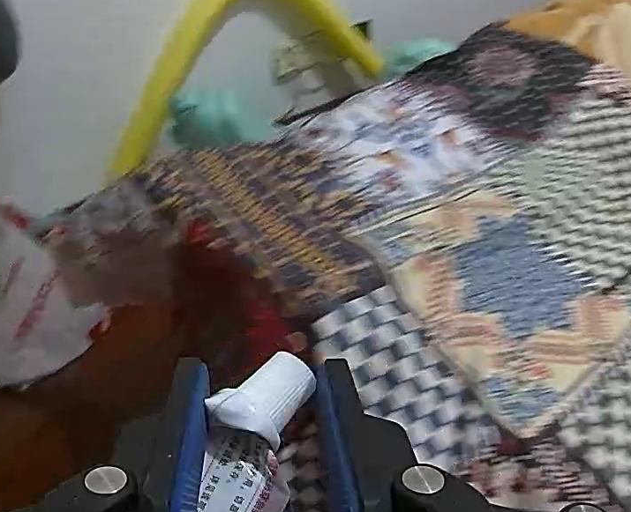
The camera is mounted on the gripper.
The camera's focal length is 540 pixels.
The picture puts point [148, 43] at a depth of 1.04 m.
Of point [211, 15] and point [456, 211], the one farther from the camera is point [211, 15].
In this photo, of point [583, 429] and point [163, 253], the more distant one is point [163, 253].
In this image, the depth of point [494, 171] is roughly 0.56 m.
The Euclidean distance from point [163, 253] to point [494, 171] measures 0.35 m.
